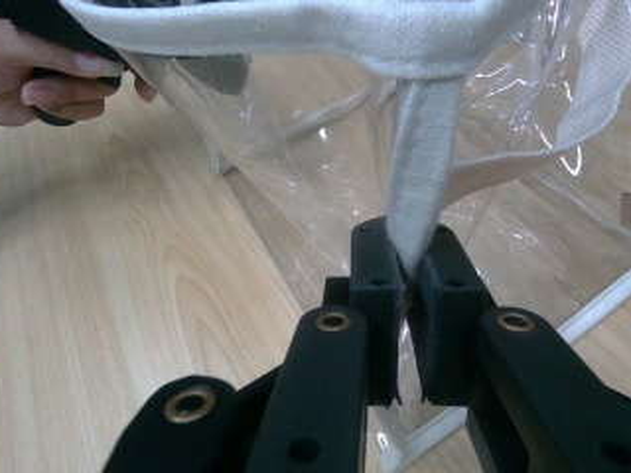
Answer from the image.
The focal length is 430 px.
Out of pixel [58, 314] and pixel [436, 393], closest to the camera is pixel [436, 393].
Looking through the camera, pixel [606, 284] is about 24 centimetres away.
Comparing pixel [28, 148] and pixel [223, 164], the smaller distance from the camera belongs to pixel [223, 164].
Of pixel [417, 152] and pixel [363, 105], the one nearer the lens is pixel [417, 152].
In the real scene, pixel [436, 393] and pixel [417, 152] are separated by 5 centimetres, point to point.
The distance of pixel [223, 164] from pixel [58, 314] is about 15 centimetres.
